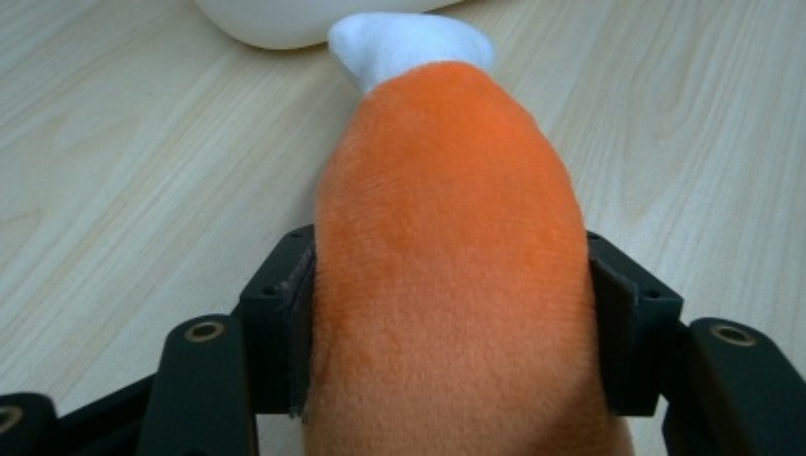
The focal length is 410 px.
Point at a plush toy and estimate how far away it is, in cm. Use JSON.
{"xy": [447, 190], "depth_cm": 7.2}
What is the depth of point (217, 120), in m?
0.15
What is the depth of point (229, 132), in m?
0.14
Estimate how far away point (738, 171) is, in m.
0.15
